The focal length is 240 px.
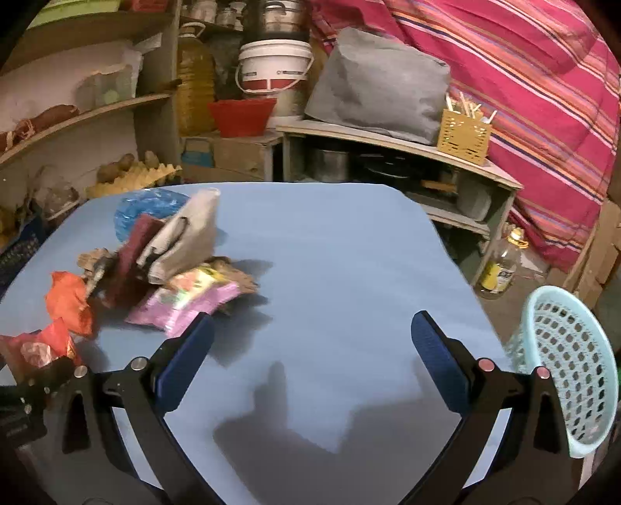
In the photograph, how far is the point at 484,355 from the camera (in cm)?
15.6

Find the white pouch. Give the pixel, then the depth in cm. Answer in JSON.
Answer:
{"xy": [186, 241], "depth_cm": 16.0}

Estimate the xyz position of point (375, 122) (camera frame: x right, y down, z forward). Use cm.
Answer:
(21.0, -40.0, 67.3)

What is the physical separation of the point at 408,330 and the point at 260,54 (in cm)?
95.6

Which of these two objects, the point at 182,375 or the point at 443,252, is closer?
the point at 182,375

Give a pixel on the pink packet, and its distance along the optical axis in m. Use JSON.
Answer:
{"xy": [183, 307], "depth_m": 0.129}

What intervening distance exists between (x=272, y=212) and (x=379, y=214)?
0.158 m

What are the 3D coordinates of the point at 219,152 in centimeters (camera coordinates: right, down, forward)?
(-27.4, -29.1, 65.2)

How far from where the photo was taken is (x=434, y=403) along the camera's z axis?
13.0cm

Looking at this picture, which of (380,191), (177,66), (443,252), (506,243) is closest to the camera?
(443,252)

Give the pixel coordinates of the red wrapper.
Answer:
[39, 350]

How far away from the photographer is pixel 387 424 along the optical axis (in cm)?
12.2

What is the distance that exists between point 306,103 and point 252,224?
2.545 feet

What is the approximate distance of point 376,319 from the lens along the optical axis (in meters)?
0.198

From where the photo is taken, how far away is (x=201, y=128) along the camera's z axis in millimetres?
777

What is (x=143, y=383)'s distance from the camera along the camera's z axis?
2.13 inches

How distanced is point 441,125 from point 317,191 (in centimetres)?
46.5

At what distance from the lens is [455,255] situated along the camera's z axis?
0.883m

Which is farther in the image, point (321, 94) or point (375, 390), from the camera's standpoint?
point (321, 94)

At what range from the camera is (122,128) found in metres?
0.617

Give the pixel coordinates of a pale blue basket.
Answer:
(567, 369)
